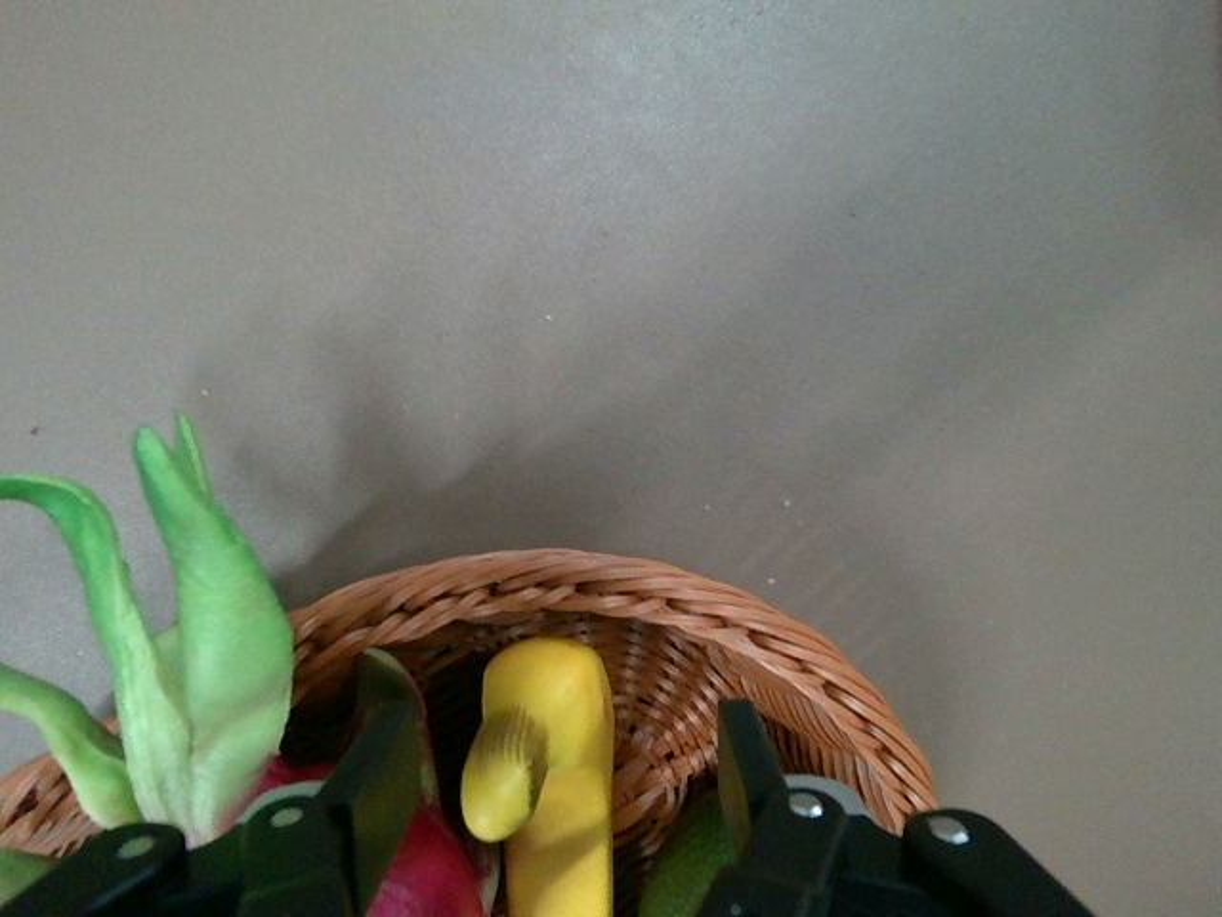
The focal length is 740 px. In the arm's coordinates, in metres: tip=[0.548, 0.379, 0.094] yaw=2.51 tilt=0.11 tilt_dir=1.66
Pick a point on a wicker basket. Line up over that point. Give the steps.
Wicker basket: pixel (632, 583)
Spot straight below the gripper: (565, 676)
Offset right in the picture ≈ 0.018 m
Offset up in the picture ≈ 0.022 m
Picture right, in the arm's axes = (cos(yaw), sin(yaw)) = (cos(2.51), sin(2.51)) = (-0.807, 0.590)
Picture up, in the arm's axes = (-sin(yaw), cos(yaw)) = (-0.590, -0.807)
Move = offset right × picture right + offset up × picture up = 0.018 × (-0.807, 0.590) + 0.022 × (-0.590, -0.807) = (-0.028, -0.007) m
Target = tip + move = (0.548, 0.379) + (-0.028, -0.007) = (0.520, 0.372) m
Distance to move = √((-0.028)² + (-0.007)²) = 0.029 m
Lined up before the move (within 0.02 m)? 0.029 ≥ 0.02, so no
